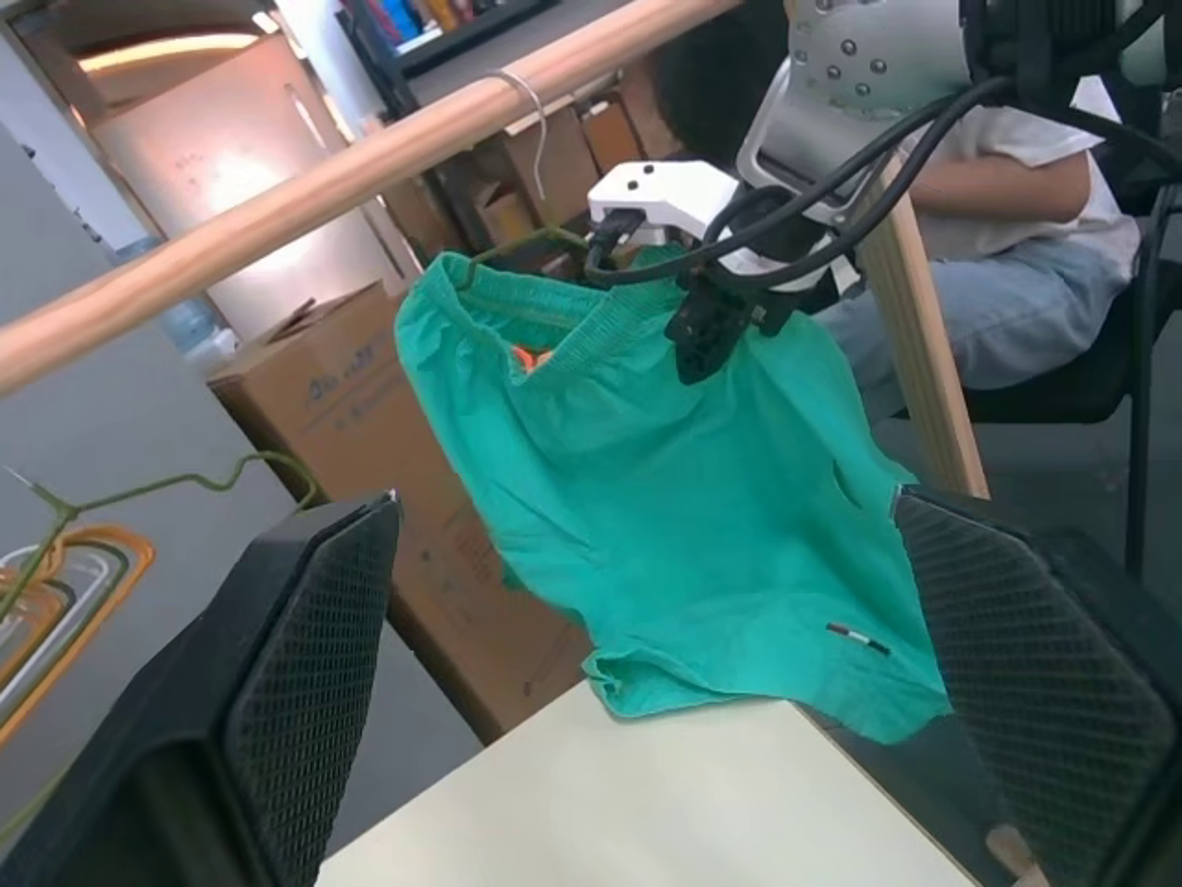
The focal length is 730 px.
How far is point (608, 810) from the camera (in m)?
0.353
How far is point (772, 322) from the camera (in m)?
0.362
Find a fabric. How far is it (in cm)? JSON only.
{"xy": [1024, 309], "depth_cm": 100.3}
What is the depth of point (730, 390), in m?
0.409
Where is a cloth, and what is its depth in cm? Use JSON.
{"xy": [704, 522], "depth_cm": 44.3}
